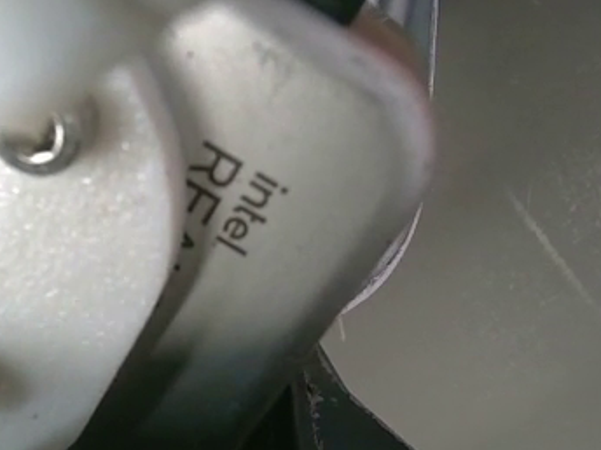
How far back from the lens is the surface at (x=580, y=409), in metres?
roughly 0.272 m
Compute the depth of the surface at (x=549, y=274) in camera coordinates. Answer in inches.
roughly 10.2 in
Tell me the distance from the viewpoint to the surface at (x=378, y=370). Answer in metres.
roughly 0.295 m
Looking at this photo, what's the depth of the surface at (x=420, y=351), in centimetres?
roughly 28.6 cm
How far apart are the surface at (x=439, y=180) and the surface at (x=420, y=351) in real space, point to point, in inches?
roughly 2.9 in
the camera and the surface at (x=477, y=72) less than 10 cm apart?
no
